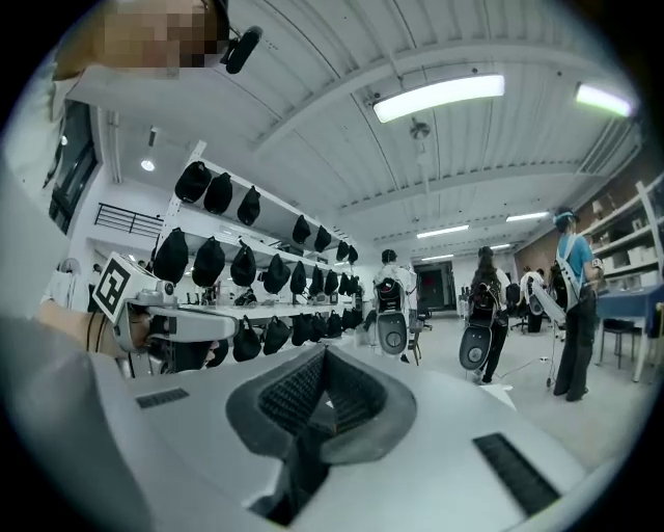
**Question:** What's the depth to the surface at 273,258?
[A] 0.63 m
[B] 0.39 m
[C] 1.03 m
**Answer:** C

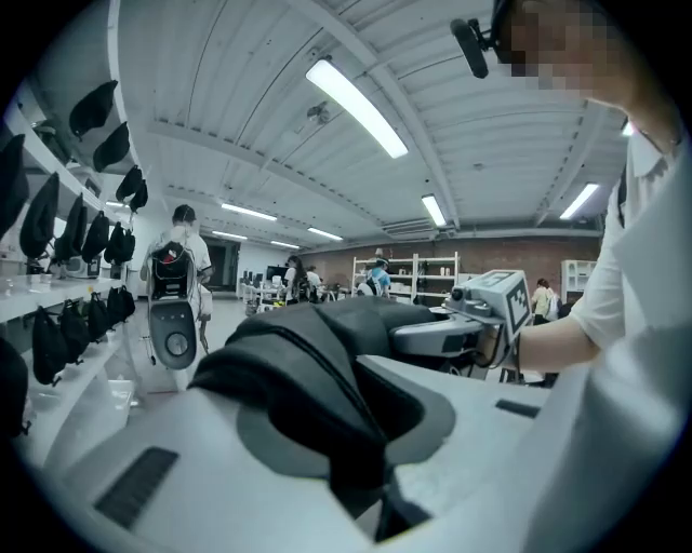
**Question:** What's the depth to the surface at 377,177?
[A] 1.33 m
[B] 0.74 m
[C] 4.29 m
[D] 2.39 m
**Answer:** D

